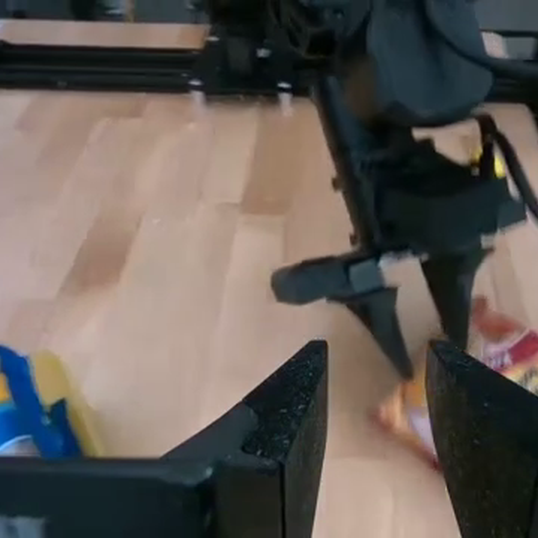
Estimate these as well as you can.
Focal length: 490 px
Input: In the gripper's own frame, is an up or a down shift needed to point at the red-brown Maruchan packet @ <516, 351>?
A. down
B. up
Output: A
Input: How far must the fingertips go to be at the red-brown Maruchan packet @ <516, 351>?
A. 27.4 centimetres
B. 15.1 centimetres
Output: A
